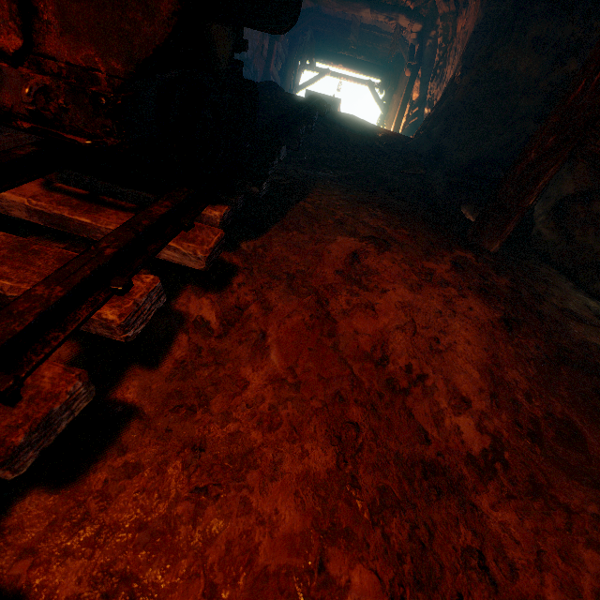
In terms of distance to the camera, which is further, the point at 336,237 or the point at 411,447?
the point at 336,237

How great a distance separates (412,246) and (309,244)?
0.67 m

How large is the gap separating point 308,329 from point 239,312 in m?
0.34

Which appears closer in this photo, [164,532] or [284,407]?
[164,532]

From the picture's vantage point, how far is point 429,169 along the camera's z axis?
170 inches

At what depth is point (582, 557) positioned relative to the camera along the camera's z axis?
902 millimetres

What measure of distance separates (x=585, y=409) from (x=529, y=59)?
434cm

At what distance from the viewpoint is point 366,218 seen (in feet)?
6.98

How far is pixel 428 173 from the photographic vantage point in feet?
13.0

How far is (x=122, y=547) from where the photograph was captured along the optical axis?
29.4 inches

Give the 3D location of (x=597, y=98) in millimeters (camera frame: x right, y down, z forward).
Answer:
(1646, -1112, 1659)

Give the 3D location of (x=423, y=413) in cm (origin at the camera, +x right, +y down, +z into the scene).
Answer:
(51, 47, 124)

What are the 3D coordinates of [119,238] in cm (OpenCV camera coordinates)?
(-61, -21, 102)

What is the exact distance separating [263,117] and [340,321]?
2.59 m

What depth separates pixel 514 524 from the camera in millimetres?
976

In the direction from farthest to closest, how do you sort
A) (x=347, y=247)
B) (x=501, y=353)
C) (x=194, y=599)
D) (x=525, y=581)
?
(x=347, y=247)
(x=501, y=353)
(x=525, y=581)
(x=194, y=599)

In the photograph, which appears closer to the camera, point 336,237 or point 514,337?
point 514,337

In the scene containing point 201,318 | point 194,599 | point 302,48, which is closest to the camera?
point 194,599

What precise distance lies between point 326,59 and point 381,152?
452 inches

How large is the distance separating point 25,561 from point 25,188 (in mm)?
1338

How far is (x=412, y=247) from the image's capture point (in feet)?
6.34

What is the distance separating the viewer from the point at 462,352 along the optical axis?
1452 millimetres

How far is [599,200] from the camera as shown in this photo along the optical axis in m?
2.38
